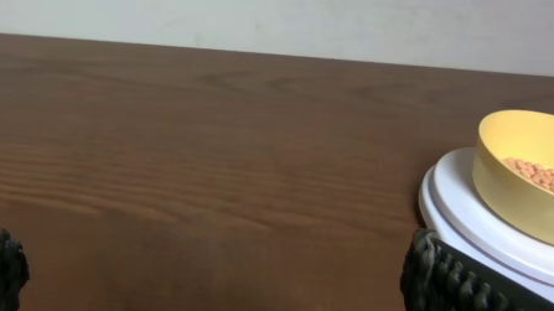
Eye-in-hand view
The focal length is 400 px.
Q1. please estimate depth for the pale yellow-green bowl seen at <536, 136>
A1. 32.6 cm.

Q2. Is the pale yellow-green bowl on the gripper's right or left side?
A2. Right.

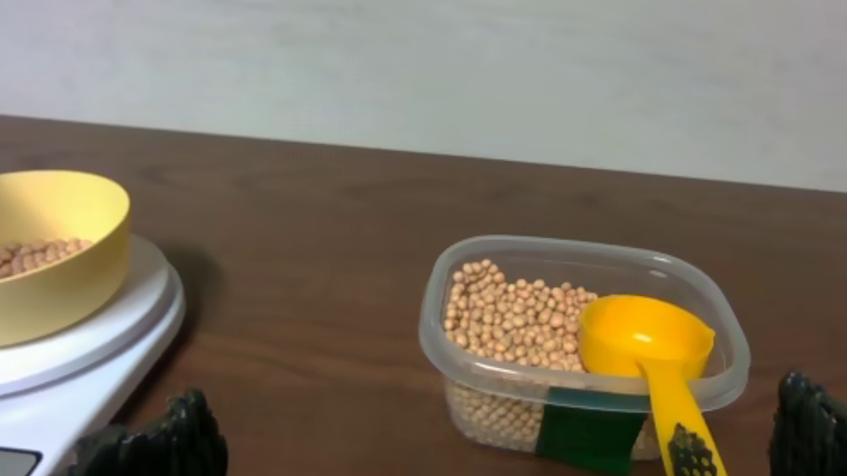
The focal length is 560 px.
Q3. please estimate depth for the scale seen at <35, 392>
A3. 27.0 cm.

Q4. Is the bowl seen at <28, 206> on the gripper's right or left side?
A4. Left.

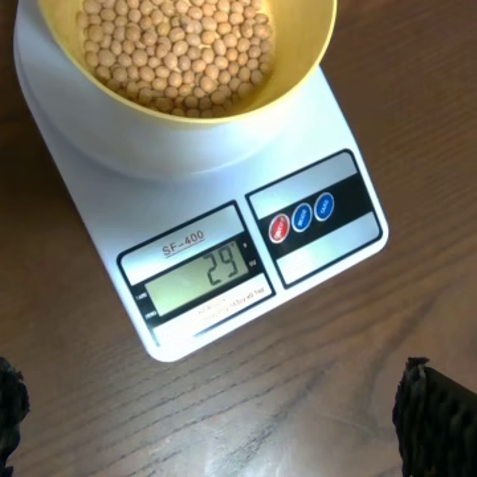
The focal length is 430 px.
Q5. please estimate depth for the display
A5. 22.5 cm.

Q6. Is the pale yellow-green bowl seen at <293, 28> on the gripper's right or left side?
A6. Right.

